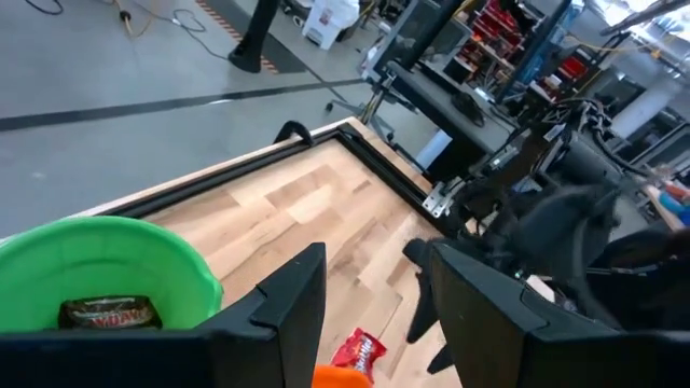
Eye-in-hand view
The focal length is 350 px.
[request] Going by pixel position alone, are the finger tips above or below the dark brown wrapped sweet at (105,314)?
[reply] Above
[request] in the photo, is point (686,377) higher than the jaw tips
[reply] No
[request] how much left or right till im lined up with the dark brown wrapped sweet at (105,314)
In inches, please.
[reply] 9.7 in left
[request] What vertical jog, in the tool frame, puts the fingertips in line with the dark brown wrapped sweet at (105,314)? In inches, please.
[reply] 6.5 in down
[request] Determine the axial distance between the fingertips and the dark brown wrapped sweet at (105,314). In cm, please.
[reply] About 17.8 cm
